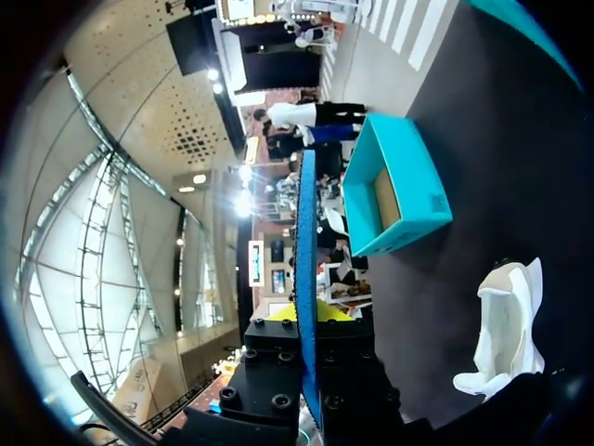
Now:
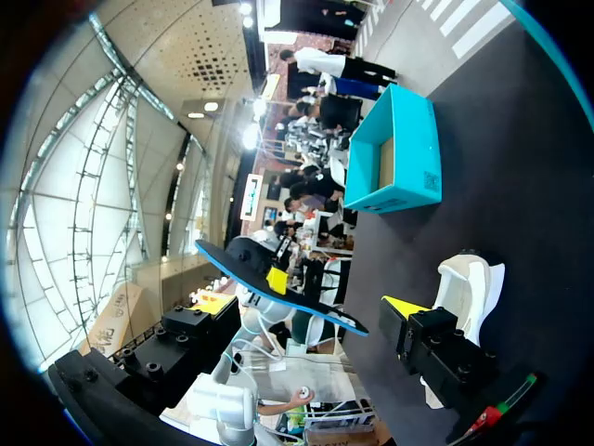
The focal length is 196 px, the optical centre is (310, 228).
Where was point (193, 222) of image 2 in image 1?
[203, 295]
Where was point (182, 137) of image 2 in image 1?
[177, 213]
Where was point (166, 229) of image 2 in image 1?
[177, 305]
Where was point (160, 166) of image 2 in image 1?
[160, 243]
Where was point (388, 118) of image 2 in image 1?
[374, 151]
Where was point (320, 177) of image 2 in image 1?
[320, 229]
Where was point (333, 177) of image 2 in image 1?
[333, 227]
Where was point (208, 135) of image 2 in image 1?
[202, 207]
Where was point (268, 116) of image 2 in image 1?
[256, 180]
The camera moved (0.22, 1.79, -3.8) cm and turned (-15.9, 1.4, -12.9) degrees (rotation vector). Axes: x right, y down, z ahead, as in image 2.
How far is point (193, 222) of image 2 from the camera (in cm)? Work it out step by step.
Same point in image 1: (203, 295)
Lens distortion: too large to triangulate
Depth by eye ~ 606.5 cm
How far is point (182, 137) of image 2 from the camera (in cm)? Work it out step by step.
Same point in image 1: (177, 213)
Lens distortion: too large to triangulate
Depth by eye ~ 492.4 cm
